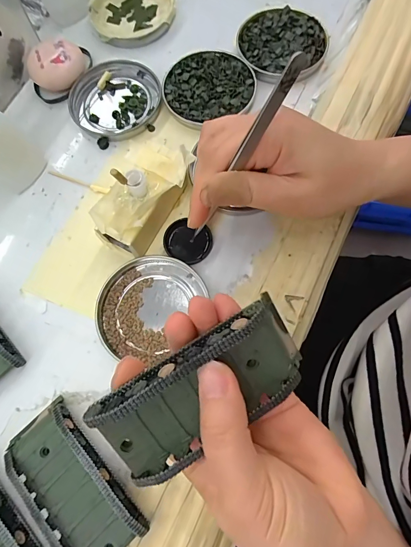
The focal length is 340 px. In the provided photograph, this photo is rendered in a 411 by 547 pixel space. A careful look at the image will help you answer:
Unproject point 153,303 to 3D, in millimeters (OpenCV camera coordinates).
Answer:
(-38, 22, 246)

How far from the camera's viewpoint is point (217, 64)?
0.297 metres

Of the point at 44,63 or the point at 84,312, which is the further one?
the point at 44,63

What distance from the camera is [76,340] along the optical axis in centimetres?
24.2

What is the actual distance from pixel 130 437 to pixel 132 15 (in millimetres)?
374

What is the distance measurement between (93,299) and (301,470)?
17.3cm

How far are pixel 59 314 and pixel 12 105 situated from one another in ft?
0.690

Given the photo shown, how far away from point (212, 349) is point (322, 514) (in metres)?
0.084

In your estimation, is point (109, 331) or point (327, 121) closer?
point (109, 331)

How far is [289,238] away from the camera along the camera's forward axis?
25.4 cm

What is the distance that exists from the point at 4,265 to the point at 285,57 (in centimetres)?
29.6

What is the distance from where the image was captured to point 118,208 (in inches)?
9.13

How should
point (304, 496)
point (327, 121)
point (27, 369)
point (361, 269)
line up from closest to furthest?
point (304, 496) < point (27, 369) < point (327, 121) < point (361, 269)

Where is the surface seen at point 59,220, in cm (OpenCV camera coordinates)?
(-11.8, -4.3, 27.1)

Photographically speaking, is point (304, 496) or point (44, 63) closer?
point (304, 496)

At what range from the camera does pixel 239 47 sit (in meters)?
0.297

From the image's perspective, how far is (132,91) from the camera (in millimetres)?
301

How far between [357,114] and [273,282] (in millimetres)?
159

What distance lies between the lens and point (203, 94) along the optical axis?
11.21 inches

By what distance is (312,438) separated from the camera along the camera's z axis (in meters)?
0.165

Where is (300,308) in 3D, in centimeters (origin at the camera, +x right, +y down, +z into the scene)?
(6.7, 2.5, 23.8)

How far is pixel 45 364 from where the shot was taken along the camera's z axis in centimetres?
23.9

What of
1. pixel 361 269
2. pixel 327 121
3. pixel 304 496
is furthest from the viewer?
pixel 361 269
